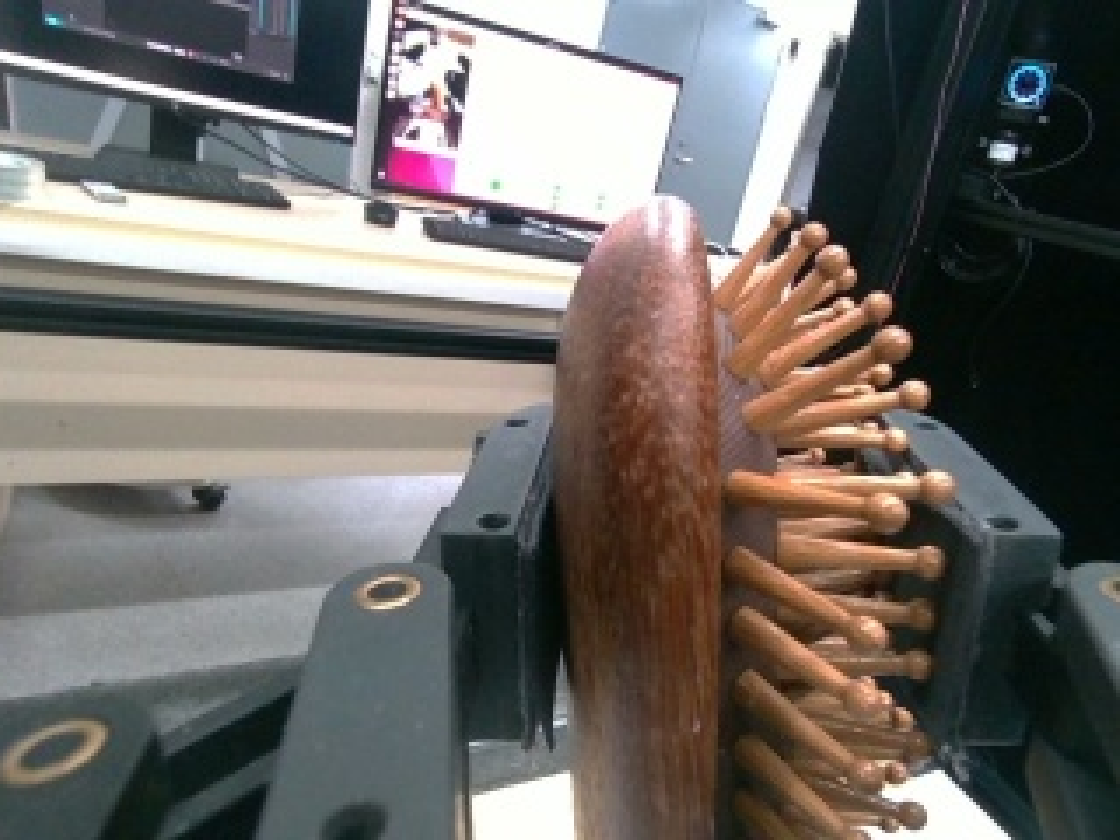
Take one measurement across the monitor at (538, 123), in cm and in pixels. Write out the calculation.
Real size ~ 59.3 cm
Endpoints: (385, 92), (662, 149)
Size in the image = sqrt((662 - 385)**2 + (149 - 92)**2) = 283 px
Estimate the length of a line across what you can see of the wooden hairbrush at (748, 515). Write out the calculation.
Real size ~ 3.9 cm
Endpoints: (558, 519), (908, 513)
Size in the image = sqrt((908 - 558)**2 + (519 - 513)**2) = 350 px
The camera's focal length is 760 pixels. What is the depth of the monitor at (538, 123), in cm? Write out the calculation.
Depth = focal length * real size / size in the image = 760 * 59.3 / 283 = 159.3 cm
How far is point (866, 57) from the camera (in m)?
1.171
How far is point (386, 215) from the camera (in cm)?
144.9
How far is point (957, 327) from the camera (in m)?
1.389
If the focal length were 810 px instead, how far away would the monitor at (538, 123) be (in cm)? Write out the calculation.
Depth = focal length * real size / size in the image = 810 * 59.3 / 283 = 169.7 cm
